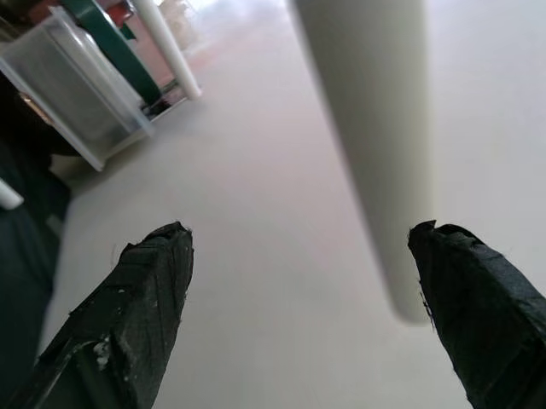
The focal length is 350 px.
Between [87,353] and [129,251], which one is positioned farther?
[129,251]

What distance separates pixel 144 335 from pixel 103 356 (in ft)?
0.037

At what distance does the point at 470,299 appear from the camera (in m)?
0.074

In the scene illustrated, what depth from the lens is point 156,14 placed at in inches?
18.05

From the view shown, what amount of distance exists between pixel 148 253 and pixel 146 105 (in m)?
0.714

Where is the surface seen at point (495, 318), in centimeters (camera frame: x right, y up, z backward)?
(4.3, -2.3, -6.7)

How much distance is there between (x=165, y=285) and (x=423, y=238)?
6.9 cm

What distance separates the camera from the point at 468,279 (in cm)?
7.5

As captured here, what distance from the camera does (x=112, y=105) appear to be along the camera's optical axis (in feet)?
2.211

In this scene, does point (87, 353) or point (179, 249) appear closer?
point (87, 353)

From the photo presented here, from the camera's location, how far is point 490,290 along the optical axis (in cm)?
6.8

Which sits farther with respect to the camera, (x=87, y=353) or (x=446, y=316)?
(x=446, y=316)

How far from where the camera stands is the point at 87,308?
6.3 cm

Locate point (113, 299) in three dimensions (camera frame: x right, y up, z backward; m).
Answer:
(-0.030, -0.018, -0.065)

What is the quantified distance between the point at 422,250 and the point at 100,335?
80 mm

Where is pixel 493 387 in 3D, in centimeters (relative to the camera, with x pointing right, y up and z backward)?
(4.3, -3.6, -6.7)

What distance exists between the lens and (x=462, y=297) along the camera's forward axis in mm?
77

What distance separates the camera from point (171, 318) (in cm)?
8.4

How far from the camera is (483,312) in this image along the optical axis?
70 millimetres

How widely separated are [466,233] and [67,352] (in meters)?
0.090

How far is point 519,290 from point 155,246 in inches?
3.08
